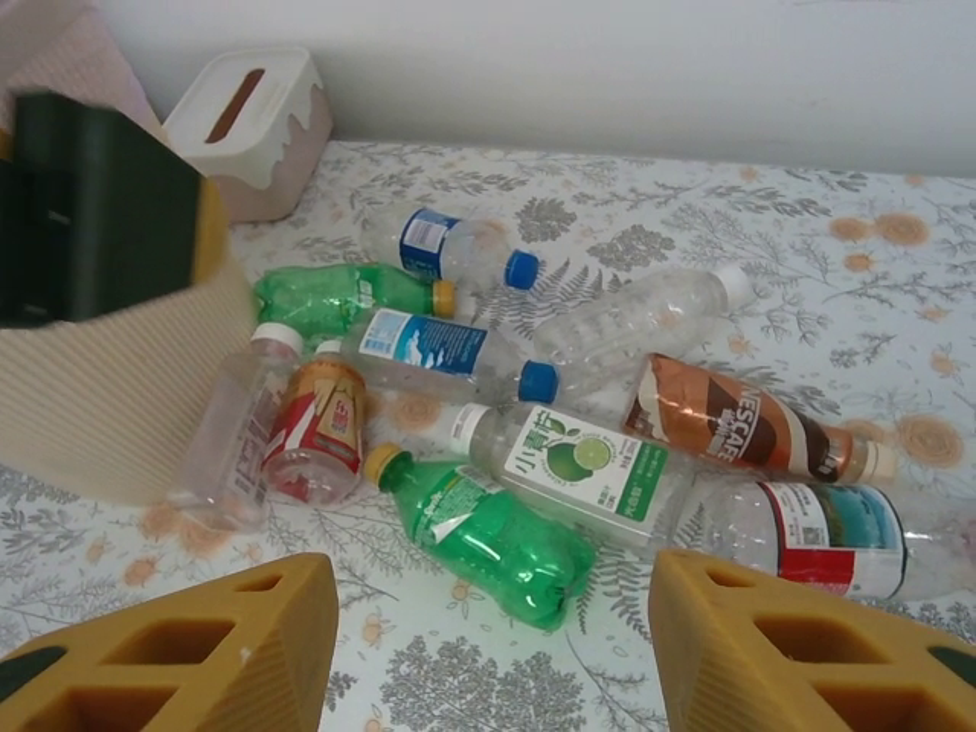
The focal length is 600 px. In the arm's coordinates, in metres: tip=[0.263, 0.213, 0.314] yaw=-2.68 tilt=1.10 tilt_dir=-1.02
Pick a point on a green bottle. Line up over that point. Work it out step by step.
Green bottle: at (523, 557)
Spot straight below the gripper: below the picture
Offset right in the picture ≈ -0.023 m
Offset up in the picture ≈ 0.085 m
Picture right, in the arm's axes = (cos(yaw), sin(yaw)) = (cos(-2.68), sin(-2.68)) = (-0.895, -0.445)
Picture up, in the arm's axes = (-sin(yaw), cos(yaw)) = (0.445, -0.895)
Move = offset right × picture right + offset up × picture up = -0.023 × (-0.895, -0.445) + 0.085 × (0.445, -0.895) = (0.058, -0.066) m
Target = tip + move = (0.263, 0.213) + (0.058, -0.066) = (0.321, 0.147) m
Distance to move = √(0.058² + (-0.066)²) = 0.088 m
Lined up before moving (within 0.02 m)? 0.088 ≥ 0.02, so no
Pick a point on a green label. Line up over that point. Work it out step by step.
Green label: at (584, 461)
Spot straight below the gripper: below the picture
Offset right in the picture ≈ 0.017 m
Offset up in the picture ≈ 0.149 m
Picture right, in the arm's axes = (cos(yaw), sin(yaw)) = (cos(-2.68), sin(-2.68)) = (-0.895, -0.445)
Picture up, in the arm's axes = (-sin(yaw), cos(yaw)) = (0.445, -0.895)
Move = offset right × picture right + offset up × picture up = 0.017 × (-0.895, -0.445) + 0.149 × (0.445, -0.895) = (0.051, -0.141) m
Target = tip + move = (0.263, 0.213) + (0.051, -0.141) = (0.314, 0.072) m
Distance to move = √(0.051² + (-0.141)²) = 0.150 m
Lined up before moving (within 0.02 m)? 0.150 ≥ 0.02, so no
